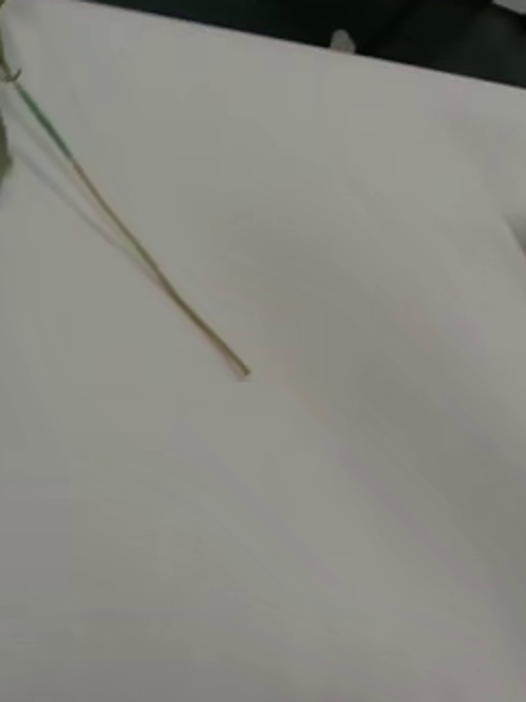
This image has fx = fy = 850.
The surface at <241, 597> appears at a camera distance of 40 cm.
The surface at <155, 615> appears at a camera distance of 37 cm.
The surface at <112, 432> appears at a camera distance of 40 cm.
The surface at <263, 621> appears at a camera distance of 40 cm.
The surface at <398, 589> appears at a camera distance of 46 cm.
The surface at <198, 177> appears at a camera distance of 54 cm.
